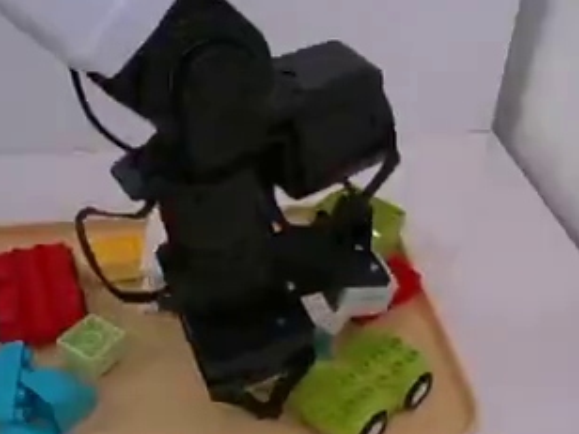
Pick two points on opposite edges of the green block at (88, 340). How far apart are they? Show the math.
Real span ≈ 3.9 cm
Edge pixels: (75, 325), (110, 367)
Apparent span = √((110 − 75)² + (367 − 325)²) = 55 px
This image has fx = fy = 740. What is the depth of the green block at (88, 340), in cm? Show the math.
Distance = focal length × real span ÷ apparent span = 740 × 3.9 ÷ 55 = 52.5 cm
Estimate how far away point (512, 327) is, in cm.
59.0
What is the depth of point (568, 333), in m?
0.59
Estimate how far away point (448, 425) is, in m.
0.50
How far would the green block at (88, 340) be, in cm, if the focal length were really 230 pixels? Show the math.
Distance = focal length × real span ÷ apparent span = 230 × 3.9 ÷ 55 = 16.3 cm
